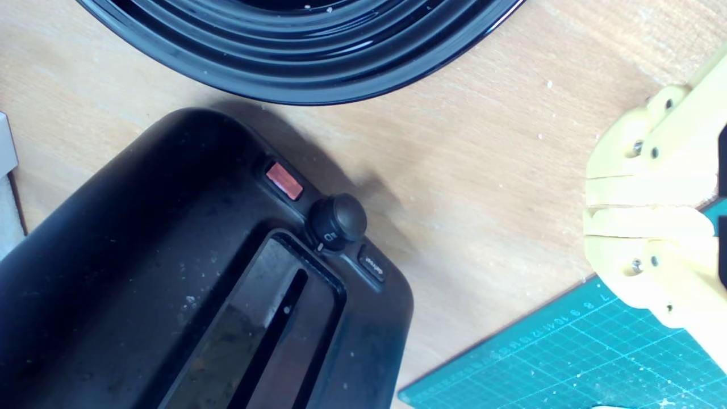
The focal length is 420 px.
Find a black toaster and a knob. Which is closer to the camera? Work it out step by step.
Black toaster: pixel (170, 272), depth: about 21.4 cm
Knob: pixel (335, 220), depth: about 27.9 cm
Comparison: 21.4 < 27.9
Closer: black toaster
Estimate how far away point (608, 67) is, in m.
0.229
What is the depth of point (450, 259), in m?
0.368
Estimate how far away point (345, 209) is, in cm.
28.3
